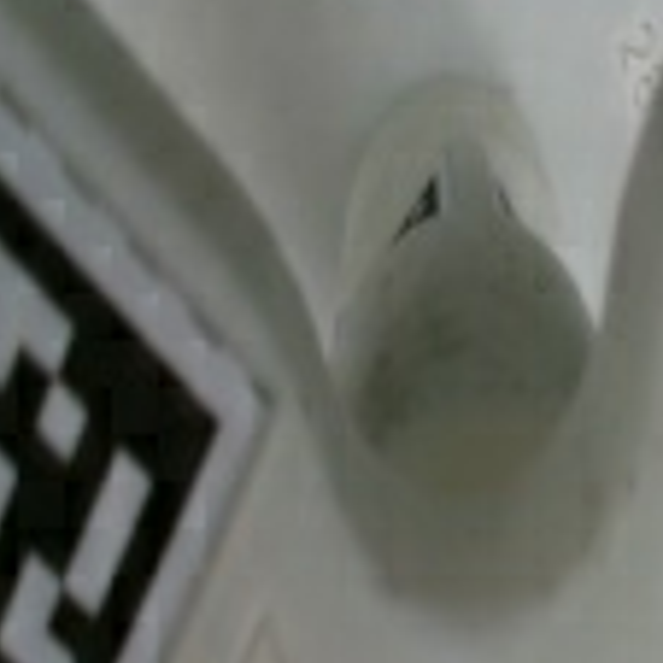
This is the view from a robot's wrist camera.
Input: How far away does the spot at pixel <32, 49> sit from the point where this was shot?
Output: Relative to the camera, the spot at pixel <32, 49> sits at a depth of 65 mm.
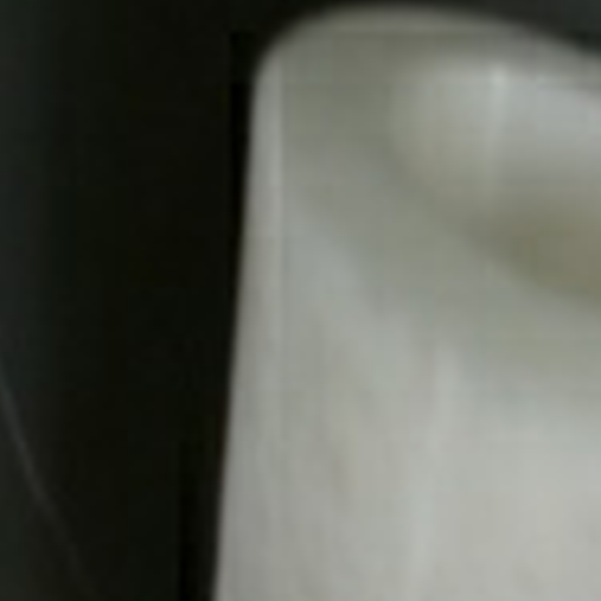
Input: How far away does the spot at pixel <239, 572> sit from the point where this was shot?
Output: Relative to the camera, the spot at pixel <239, 572> sits at a depth of 69 mm.
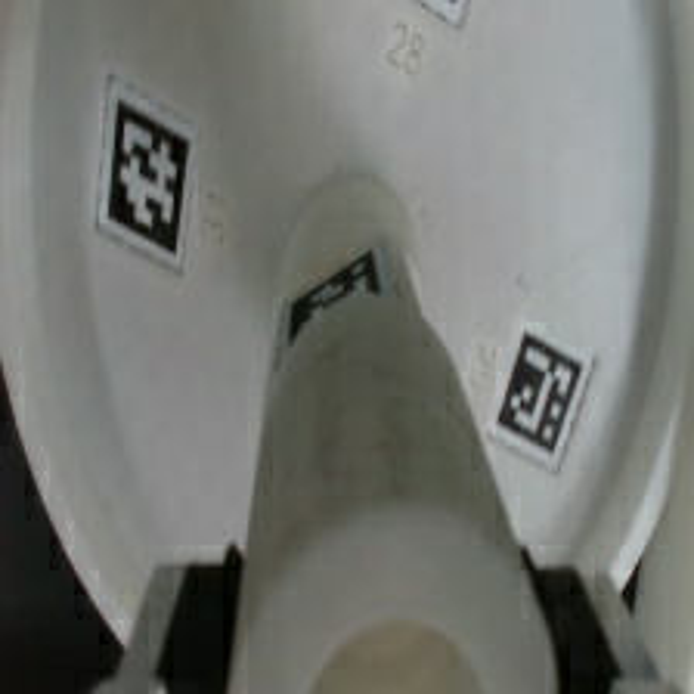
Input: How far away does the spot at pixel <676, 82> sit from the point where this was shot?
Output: Relative to the camera, the spot at pixel <676, 82> sits at a depth of 134 mm.
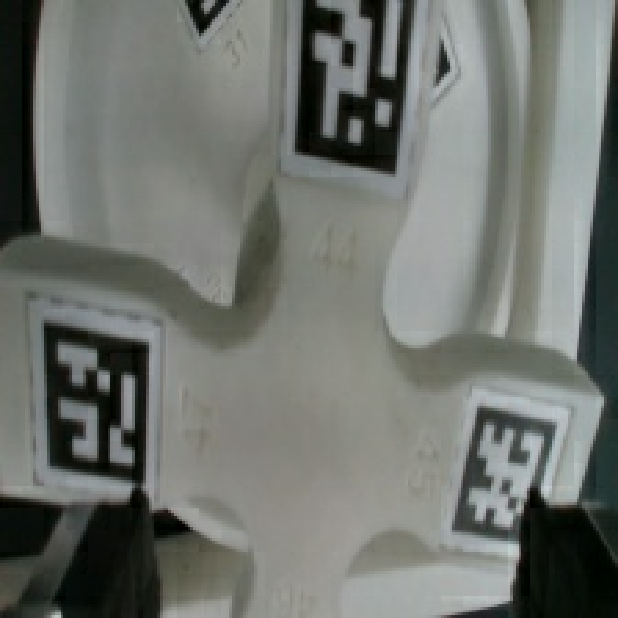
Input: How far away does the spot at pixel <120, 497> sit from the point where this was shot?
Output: Relative to the camera, the spot at pixel <120, 497> sits at a depth of 96 mm.
